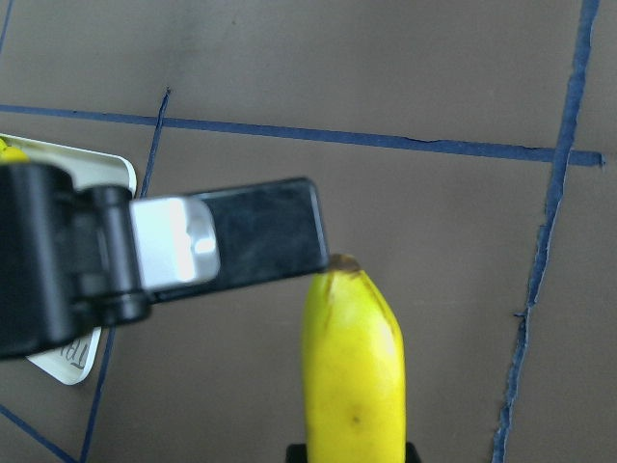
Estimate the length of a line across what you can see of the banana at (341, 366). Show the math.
True size ≈ 2.7 cm
Endpoints: (302, 366), (405, 366)
Size in the image = 405 − 302 = 103 px
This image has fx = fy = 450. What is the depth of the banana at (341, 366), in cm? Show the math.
Distance from the camera = focal length × true size / size in the image = 450 × 2.7 / 103 = 11.8 cm
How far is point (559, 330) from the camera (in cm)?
29.0
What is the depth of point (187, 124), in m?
0.477
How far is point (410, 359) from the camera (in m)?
0.334
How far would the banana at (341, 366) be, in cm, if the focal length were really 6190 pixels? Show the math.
Distance from the camera = focal length × true size / size in the image = 6190 × 2.7 / 103 = 162.3 cm
